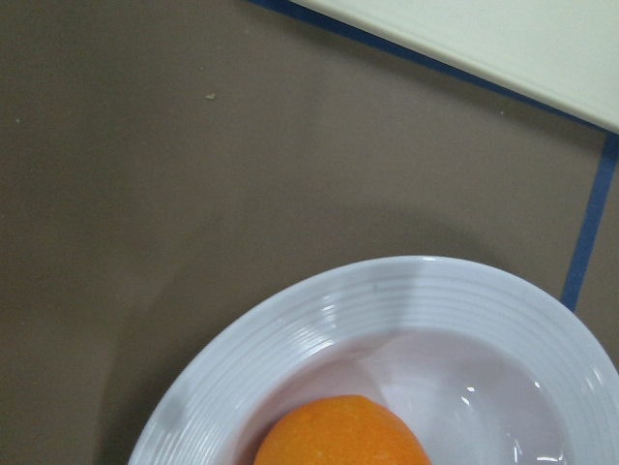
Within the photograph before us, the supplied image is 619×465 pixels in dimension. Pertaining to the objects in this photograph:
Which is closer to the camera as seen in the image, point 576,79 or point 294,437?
point 294,437

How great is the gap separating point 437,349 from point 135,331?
0.126m

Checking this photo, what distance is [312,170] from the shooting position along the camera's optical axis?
197 millimetres

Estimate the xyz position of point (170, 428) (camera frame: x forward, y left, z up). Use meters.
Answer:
(0.160, 0.050, -0.069)

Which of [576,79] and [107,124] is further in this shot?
[576,79]

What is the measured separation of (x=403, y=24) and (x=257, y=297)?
13.3 centimetres

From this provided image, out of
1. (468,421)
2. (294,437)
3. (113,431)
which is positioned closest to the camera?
(294,437)

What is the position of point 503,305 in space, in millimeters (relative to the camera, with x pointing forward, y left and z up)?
(179, -77, -28)

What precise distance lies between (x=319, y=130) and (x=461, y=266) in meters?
0.083

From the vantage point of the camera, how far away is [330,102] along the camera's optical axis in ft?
0.643

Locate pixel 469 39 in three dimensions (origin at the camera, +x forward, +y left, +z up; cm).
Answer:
(20.0, -7.2, 8.7)

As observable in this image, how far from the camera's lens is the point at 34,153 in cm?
17.7

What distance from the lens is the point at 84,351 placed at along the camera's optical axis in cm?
18.5

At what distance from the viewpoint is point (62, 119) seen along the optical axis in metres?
0.178

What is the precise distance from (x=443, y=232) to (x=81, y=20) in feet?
0.580

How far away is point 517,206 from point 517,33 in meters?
0.080

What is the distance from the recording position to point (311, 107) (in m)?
0.195

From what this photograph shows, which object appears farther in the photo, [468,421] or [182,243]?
[468,421]

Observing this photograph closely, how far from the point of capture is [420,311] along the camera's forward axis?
0.576 ft

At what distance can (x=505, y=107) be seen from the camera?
8.30 inches

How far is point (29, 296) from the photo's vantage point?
0.180 metres

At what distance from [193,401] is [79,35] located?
148mm

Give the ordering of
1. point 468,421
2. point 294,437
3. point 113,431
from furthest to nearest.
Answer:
point 468,421 > point 113,431 > point 294,437
